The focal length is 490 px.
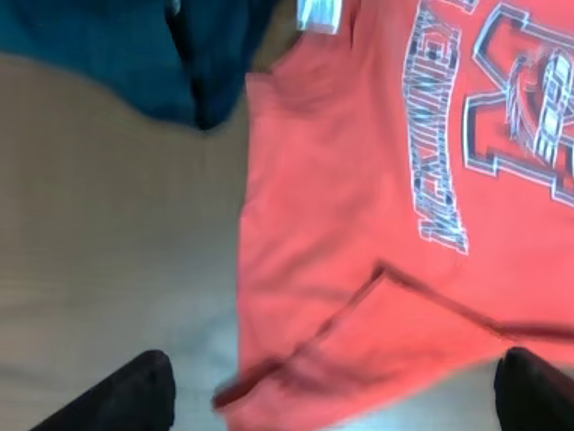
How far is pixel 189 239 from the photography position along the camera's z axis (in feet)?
1.301

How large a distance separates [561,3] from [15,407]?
0.548 m

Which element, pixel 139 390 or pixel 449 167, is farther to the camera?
pixel 449 167

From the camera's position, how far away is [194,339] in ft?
1.300

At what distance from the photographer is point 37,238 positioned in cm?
39.8

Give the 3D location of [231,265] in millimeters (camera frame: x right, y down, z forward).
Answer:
(-42, 39, 396)

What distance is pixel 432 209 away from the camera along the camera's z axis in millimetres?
390

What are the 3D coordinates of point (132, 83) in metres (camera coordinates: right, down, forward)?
(-0.107, -0.092, 0.350)

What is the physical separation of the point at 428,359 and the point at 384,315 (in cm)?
4.9

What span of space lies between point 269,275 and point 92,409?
1.063ft

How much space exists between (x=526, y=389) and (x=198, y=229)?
336 millimetres

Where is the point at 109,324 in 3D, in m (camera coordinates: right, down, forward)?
(-0.136, 0.084, 0.397)

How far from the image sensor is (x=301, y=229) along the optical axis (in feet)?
1.290

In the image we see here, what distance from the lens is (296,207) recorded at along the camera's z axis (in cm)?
39.3

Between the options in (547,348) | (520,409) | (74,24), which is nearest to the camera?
(520,409)

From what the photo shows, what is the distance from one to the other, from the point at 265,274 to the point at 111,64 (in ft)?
0.612

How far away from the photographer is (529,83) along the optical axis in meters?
0.390

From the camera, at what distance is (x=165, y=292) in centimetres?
39.7

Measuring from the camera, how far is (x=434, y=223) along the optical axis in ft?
1.280

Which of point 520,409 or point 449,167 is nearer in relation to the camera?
point 520,409

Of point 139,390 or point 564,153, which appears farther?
point 564,153

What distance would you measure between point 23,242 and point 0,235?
0.018 metres

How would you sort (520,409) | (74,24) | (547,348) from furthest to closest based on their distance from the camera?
(547,348) > (74,24) > (520,409)
